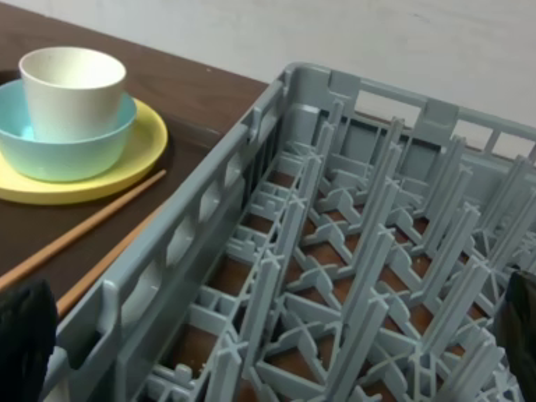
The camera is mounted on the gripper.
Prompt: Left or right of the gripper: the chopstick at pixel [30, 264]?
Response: Left

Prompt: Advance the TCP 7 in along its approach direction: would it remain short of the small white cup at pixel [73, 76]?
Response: Yes

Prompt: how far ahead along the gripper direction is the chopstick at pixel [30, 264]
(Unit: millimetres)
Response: 160 mm

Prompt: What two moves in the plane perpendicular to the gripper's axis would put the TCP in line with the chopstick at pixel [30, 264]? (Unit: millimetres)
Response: Left: 155 mm, down: 117 mm

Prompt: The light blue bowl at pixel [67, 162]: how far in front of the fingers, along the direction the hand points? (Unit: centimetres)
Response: 24.0 cm

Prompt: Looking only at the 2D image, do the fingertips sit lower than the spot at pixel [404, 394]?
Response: No

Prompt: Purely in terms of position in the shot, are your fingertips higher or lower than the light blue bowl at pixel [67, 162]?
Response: Lower

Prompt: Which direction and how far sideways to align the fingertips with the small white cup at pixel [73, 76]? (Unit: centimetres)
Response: Left: 16.2 cm

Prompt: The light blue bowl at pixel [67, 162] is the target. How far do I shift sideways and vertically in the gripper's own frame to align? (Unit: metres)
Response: Left: 0.157 m, down: 0.083 m

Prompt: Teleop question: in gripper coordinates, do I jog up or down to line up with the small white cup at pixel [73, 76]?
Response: Down

